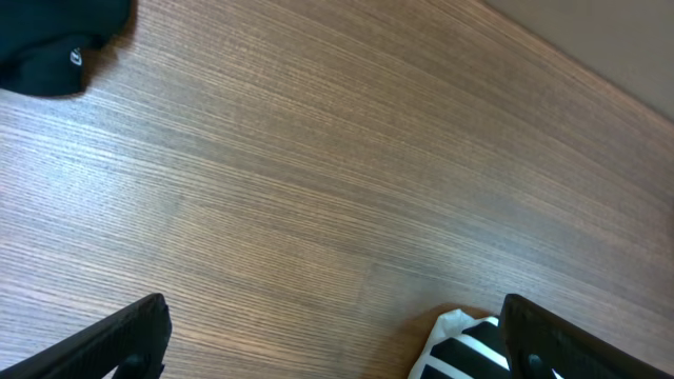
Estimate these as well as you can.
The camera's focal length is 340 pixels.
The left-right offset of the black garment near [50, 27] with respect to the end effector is 18.4 cm left.
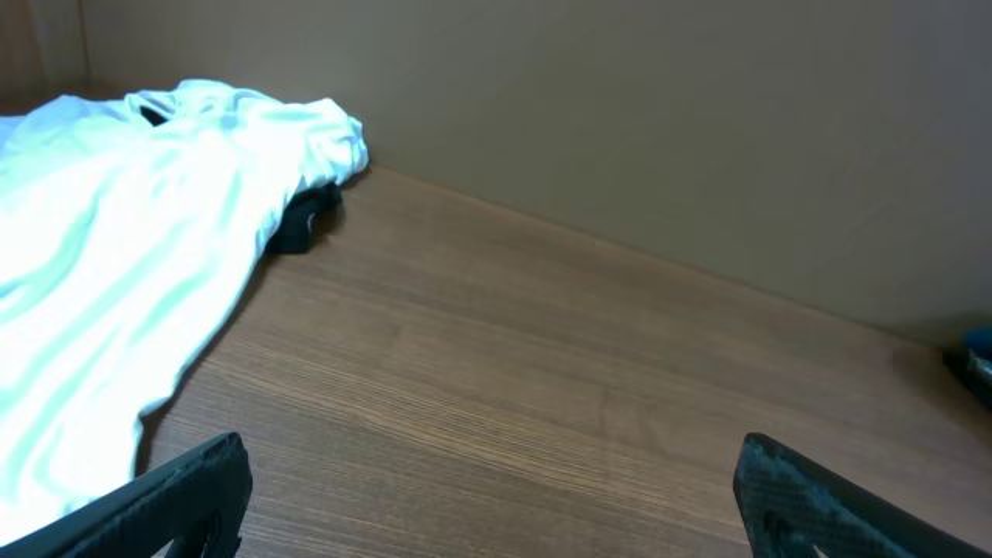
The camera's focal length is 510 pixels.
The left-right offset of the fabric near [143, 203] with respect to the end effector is 26.1 cm left.
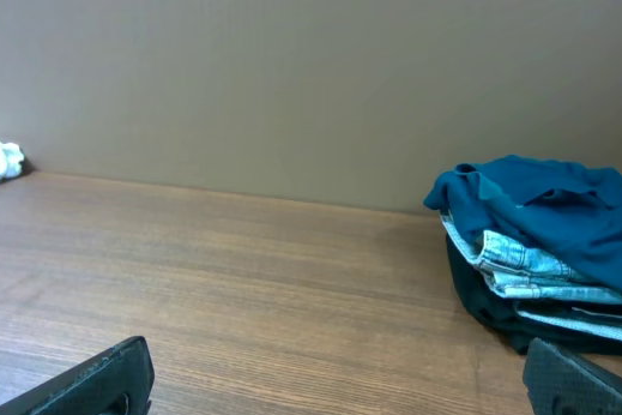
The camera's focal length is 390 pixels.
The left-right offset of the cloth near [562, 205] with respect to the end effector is 23.2 cm right.
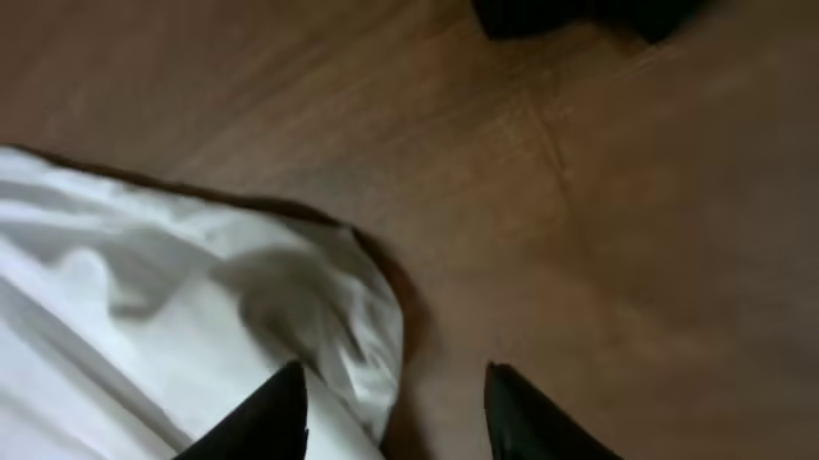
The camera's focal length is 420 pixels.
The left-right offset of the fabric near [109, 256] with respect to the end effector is 15.1 cm left.
